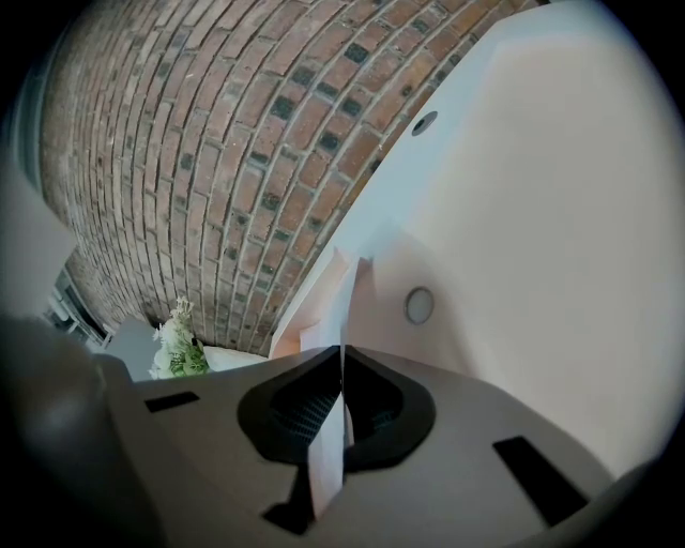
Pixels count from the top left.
Work out how far the small round cap at pixel (419, 305) is from the camera's viewpoint. (in cm)
Answer: 12 cm
Let me know how far beyond the surface at (371, 230) the surface at (254, 286) sits along the viewing direction. (in cm)
Answer: 26 cm
Kindly provide the distance between the spot at pixel (293, 322) and the small round cap at pixel (419, 305). (in cm)
Answer: 15 cm
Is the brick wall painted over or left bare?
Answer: The brick wall is left bare, with its reddish and dark bricks showing.
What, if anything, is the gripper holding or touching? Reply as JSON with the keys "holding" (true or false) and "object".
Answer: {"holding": true, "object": "thin, flat white item"}
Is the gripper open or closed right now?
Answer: Closed on a thin item
The surface at (386, 211): less than 10 cm from camera?
Answer: no
